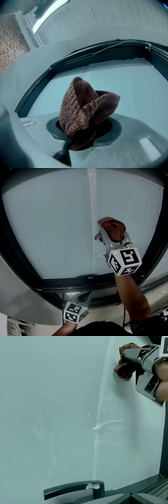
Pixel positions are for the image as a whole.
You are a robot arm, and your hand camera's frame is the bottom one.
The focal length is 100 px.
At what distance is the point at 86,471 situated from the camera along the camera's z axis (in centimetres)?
22.4

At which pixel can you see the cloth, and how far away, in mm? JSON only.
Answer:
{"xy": [124, 370], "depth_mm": 254}

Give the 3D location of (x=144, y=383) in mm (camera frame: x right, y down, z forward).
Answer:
(121, -88, 190)

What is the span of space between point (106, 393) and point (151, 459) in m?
0.331

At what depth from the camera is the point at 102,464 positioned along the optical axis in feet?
0.795

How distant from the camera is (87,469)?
226 mm

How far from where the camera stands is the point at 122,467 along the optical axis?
0.867 feet

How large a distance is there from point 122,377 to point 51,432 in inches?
8.86

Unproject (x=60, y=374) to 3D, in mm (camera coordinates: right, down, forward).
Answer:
(-56, -101, 235)

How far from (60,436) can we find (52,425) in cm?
2.6

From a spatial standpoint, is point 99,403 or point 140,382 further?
point 99,403

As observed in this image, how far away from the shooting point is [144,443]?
0.316 metres

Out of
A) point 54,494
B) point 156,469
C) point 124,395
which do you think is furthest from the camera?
point 156,469

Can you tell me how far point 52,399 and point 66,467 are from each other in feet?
0.470

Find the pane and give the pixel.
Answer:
(21,412)

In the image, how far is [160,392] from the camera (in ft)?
0.540

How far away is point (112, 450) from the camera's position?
25.9cm

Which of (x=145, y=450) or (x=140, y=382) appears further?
(x=145, y=450)

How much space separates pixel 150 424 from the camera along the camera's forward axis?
34.5 centimetres
